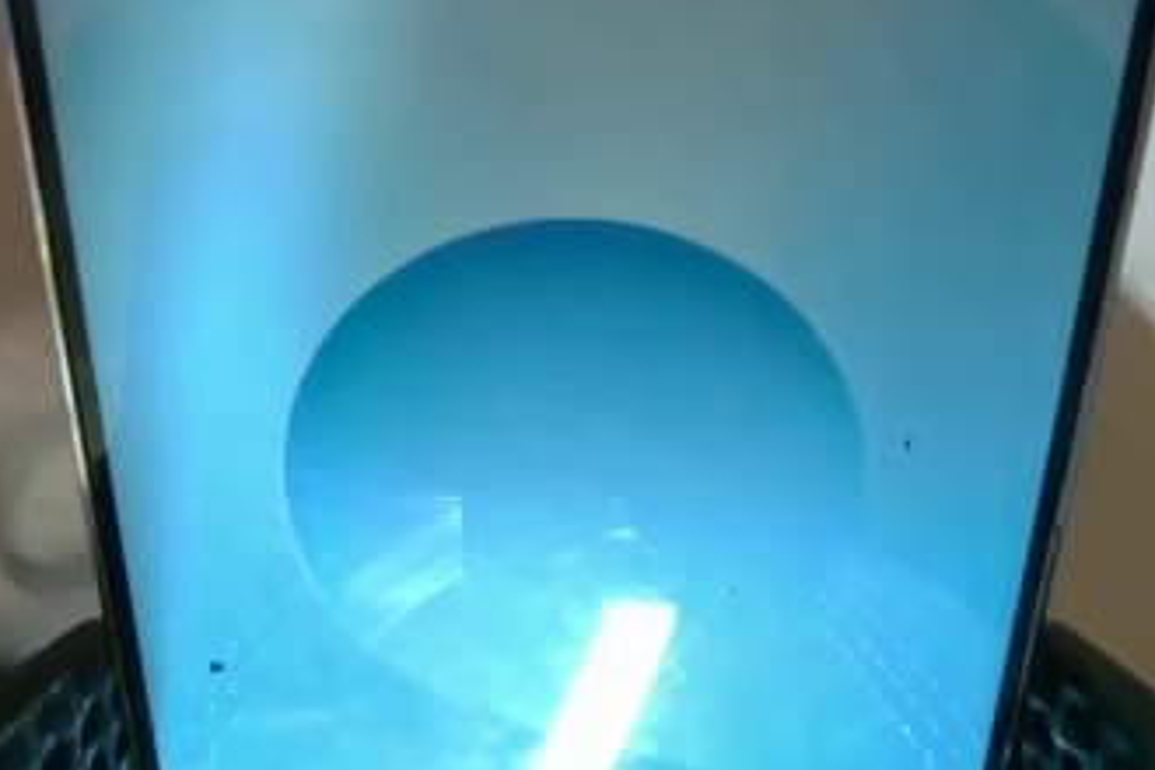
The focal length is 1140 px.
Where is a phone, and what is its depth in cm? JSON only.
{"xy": [589, 92], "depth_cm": 6.9}
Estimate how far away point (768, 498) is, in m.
0.079
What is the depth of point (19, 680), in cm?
8.2
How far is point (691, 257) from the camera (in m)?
0.073
